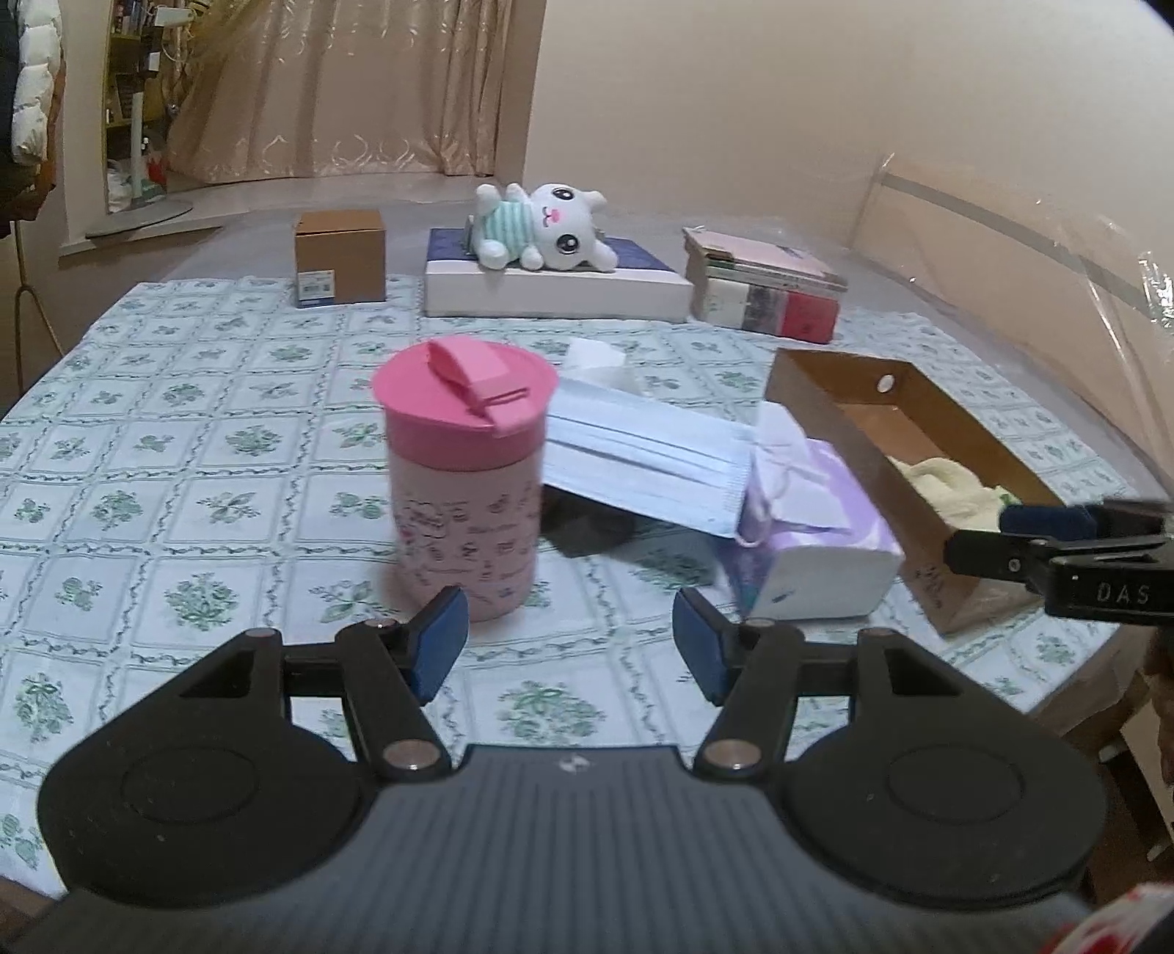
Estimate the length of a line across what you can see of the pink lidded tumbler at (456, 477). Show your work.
Actual size ≈ 7.8 cm
Opposite edges: (388, 469), (541, 487)
Apparent size = √((541 - 388)² + (487 - 469)²) = 154 px
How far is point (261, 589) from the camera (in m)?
0.287
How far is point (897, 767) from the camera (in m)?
0.050
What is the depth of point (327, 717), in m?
0.230
